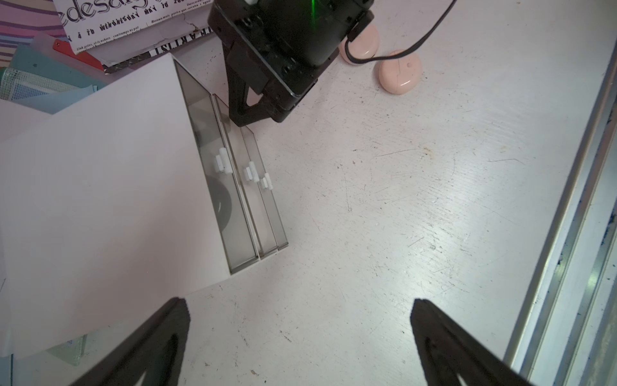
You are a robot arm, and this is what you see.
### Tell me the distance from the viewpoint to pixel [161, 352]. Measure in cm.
7.3

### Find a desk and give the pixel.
[400, 200]

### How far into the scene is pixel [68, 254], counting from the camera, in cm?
15.2

